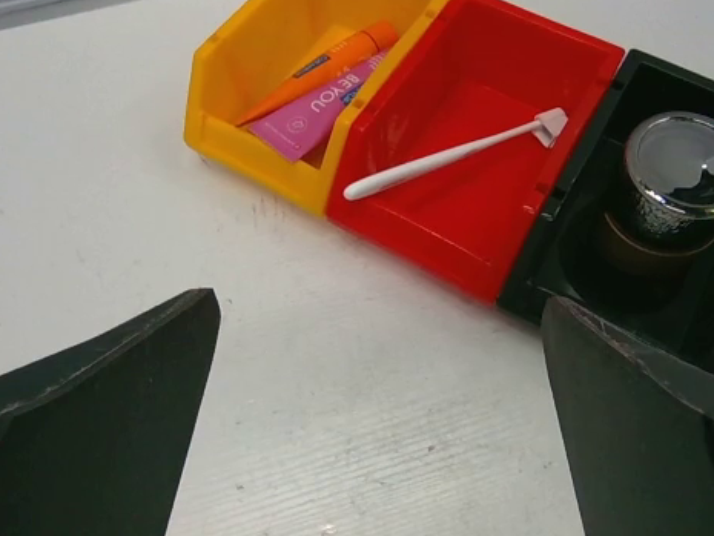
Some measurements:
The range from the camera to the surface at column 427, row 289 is 39.1 centimetres.
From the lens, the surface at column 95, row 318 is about 40.5 centimetres away.
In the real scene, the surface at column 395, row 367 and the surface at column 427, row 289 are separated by 5.5 centimetres, point to point.
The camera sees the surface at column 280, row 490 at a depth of 34.9 centimetres.
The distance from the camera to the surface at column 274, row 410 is 36.8 centimetres.
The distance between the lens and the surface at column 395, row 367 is 37.2 centimetres.
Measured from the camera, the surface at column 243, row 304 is 39.9 centimetres away.
